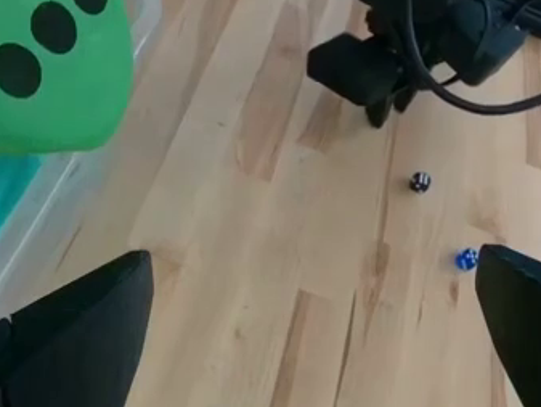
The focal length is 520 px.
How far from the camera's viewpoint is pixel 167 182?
1.344 feet

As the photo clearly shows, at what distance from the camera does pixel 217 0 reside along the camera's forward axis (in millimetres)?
515

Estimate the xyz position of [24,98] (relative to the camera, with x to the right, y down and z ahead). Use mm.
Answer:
(-75, -32, 159)

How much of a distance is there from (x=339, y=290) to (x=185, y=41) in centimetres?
26.4

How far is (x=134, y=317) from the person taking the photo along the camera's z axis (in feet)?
0.312

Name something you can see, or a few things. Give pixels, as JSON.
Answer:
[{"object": "clear bin", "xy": [140, 0]}, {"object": "small blue die", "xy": [466, 259]}]

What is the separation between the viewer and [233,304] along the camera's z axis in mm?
379

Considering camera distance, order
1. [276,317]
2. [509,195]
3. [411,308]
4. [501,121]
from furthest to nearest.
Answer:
[501,121] → [509,195] → [411,308] → [276,317]

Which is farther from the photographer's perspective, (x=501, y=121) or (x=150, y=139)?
(x=501, y=121)

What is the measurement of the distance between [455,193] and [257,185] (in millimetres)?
187

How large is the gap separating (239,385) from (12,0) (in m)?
0.277

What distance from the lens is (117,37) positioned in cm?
19.0

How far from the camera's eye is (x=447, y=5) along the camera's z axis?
0.307 m

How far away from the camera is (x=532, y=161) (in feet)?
1.720

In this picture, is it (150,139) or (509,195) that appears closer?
(150,139)

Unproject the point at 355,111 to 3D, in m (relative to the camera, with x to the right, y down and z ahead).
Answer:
(0.081, -0.087, 0.493)

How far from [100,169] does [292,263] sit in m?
0.163

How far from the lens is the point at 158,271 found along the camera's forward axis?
0.376m
